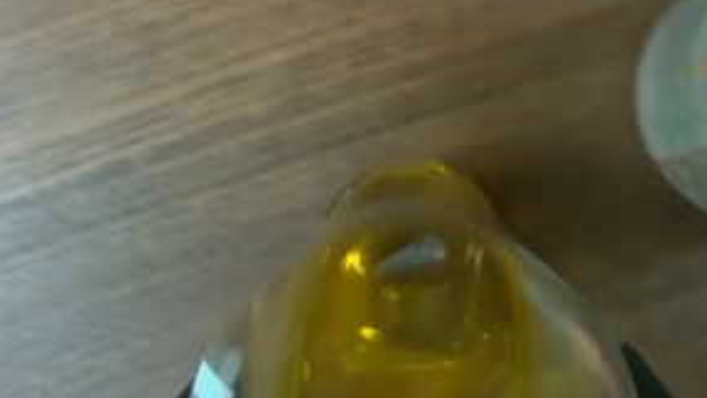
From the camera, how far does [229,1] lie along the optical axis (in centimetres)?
20.9

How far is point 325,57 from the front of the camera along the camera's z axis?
0.683ft

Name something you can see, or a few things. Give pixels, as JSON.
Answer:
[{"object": "cup", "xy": [700, 121]}, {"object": "yellow bottle", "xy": [418, 337]}]

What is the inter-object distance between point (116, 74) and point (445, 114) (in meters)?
0.09

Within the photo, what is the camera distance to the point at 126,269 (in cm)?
21.2

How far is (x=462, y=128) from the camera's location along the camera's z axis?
0.679ft

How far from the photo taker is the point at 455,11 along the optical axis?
0.21 metres

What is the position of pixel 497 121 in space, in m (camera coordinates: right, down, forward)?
(0.038, -0.020, 0.207)

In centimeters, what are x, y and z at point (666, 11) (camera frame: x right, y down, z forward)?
(8.3, -5.0, 20.1)

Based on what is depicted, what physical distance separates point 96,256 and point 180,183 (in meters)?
0.03

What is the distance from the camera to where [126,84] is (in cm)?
21.1

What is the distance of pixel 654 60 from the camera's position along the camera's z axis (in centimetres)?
19.4

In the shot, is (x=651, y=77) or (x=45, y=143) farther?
(x=45, y=143)

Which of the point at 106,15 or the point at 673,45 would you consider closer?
the point at 673,45

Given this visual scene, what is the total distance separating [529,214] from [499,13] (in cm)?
5.4

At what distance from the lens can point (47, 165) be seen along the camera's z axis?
0.21 metres

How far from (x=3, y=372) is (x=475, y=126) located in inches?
5.33
